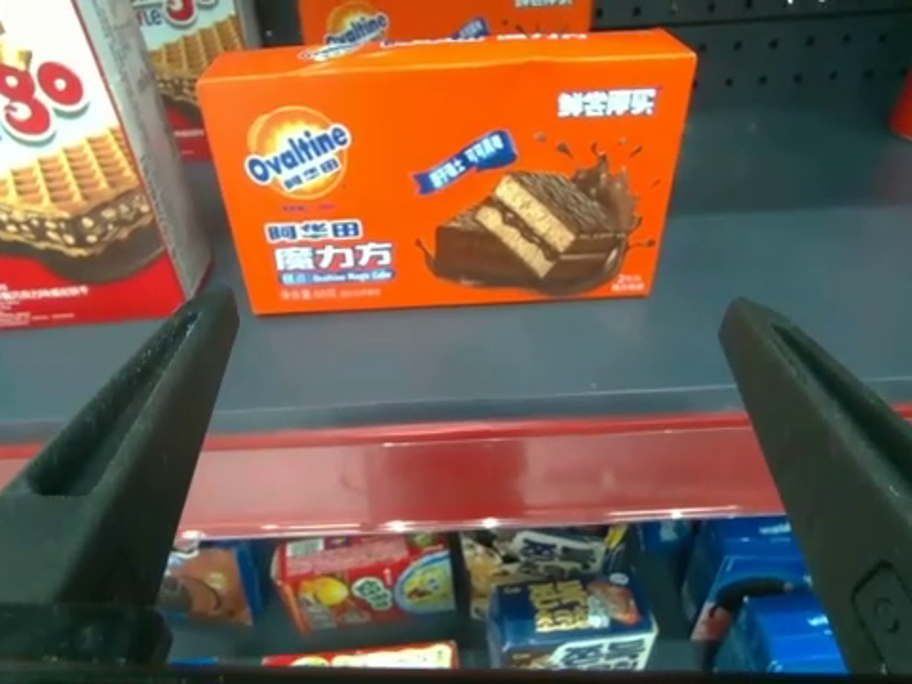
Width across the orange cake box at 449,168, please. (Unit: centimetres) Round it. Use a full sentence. The real width of the orange cake box at 449,168 is roughly 10 centimetres.
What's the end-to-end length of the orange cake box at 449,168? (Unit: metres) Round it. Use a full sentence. The object referred to as the orange cake box at 449,168 is roughly 0.17 metres long.
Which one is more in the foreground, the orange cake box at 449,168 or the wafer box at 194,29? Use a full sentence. Weighing the orange cake box at 449,168 against the wafer box at 194,29 for camera distance, the nearer is the orange cake box.
